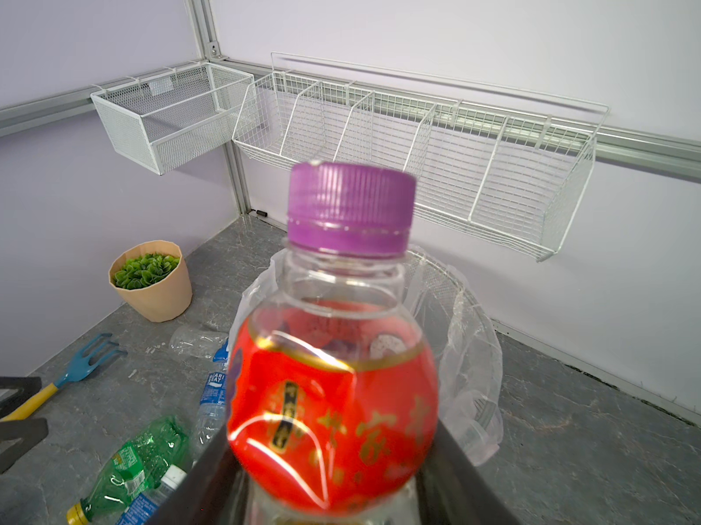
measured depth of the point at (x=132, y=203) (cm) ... 62.8
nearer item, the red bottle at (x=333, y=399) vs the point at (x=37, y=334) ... red bottle at (x=333, y=399)
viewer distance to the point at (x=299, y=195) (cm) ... 7.5
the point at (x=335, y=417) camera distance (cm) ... 5.9
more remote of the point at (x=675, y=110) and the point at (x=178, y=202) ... point at (x=178, y=202)
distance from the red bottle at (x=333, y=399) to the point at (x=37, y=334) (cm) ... 79.5
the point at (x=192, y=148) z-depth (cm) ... 54.1
